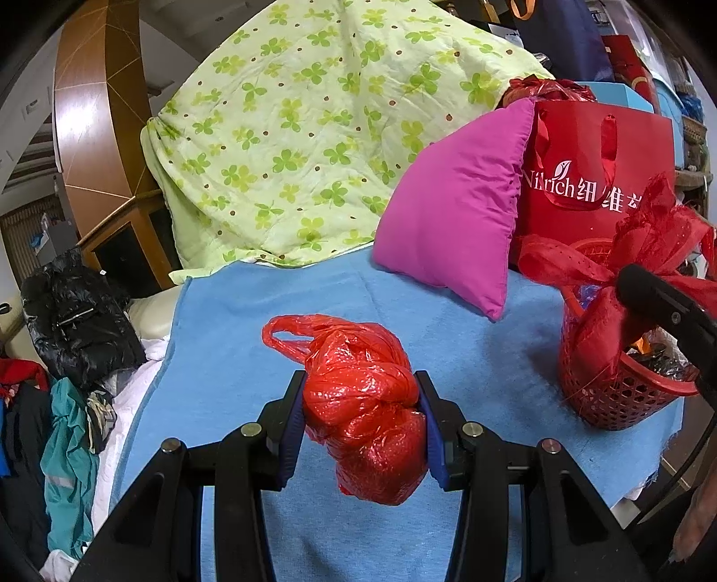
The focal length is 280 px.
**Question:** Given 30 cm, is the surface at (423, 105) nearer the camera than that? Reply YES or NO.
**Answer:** NO

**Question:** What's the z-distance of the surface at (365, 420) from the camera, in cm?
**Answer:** 8.8 cm

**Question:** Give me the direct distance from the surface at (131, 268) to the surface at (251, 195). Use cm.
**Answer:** 57.3 cm

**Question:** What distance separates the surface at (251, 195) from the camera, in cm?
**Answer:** 88.9 cm

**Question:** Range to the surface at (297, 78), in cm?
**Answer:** 75.7 cm

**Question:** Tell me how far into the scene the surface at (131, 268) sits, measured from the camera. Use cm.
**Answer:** 80.6 cm

